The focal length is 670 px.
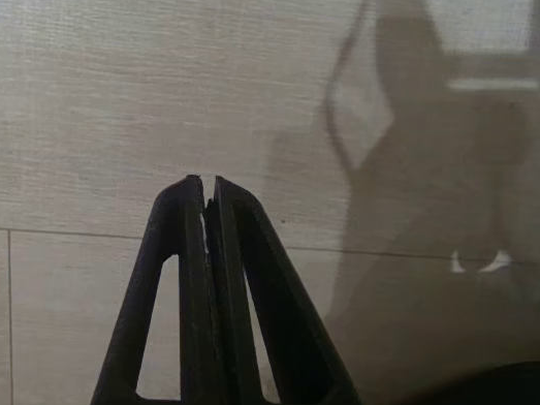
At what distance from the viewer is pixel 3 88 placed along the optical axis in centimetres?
40.7

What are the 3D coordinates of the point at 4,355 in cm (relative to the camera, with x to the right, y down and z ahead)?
(-19.7, 11.4, 47.2)

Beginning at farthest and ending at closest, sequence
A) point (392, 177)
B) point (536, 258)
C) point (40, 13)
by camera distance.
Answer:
point (536, 258) → point (392, 177) → point (40, 13)

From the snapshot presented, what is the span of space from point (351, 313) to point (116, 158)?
0.205 meters

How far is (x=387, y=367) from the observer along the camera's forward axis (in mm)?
524

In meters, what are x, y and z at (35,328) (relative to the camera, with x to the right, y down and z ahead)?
(-0.171, 0.092, 0.468)

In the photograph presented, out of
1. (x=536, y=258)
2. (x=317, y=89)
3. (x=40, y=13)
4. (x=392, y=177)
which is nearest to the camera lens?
(x=40, y=13)

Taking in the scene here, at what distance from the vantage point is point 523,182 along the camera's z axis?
48.7 centimetres

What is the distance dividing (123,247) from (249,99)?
0.431 ft

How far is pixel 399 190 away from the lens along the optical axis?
47.5cm

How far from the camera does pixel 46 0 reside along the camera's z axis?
39.4cm

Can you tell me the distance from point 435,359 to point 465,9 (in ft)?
0.821

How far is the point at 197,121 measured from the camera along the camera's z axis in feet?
1.429

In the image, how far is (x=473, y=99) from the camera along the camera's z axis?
0.461m

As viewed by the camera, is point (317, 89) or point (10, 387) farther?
point (10, 387)

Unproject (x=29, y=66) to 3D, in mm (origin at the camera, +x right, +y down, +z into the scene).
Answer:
(-150, -86, 405)

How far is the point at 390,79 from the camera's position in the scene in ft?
1.468

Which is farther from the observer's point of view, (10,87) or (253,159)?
(253,159)

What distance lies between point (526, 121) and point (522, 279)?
0.381 feet

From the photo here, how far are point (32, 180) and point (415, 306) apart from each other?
11.29 inches

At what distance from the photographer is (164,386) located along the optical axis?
499mm

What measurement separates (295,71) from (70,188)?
16.4cm

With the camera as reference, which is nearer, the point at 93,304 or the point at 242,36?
the point at 242,36
